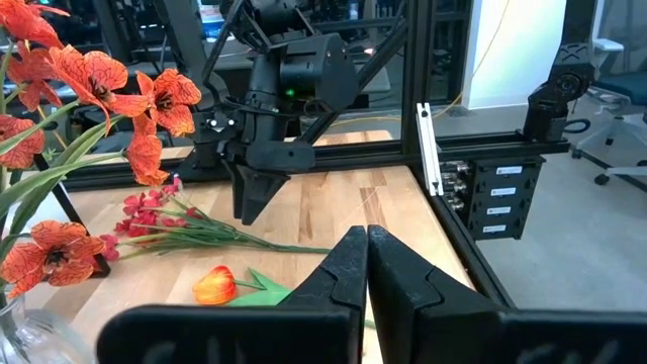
Prompt: Find the depth of the point at (x=300, y=92). Report lengths in inches. Digits only.
Response: 13.3

Prompt: Find the depth of the point at (x=255, y=186). Report lengths in inches. Digits only.
Response: 14.7

Prompt: Find the depth of the point at (x=400, y=102). Report lengths in inches. Digits only.
Response: 22.8

Prompt: Find the depth of the point at (x=522, y=262). Report lengths in inches. Digits only.
Response: 58.8

Prompt: Find the depth of the point at (x=496, y=215). Report lengths in inches. Digits only.
Response: 24.9

Prompt: Find the depth of the point at (x=502, y=268). Report lengths in inches. Digits only.
Response: 57.9

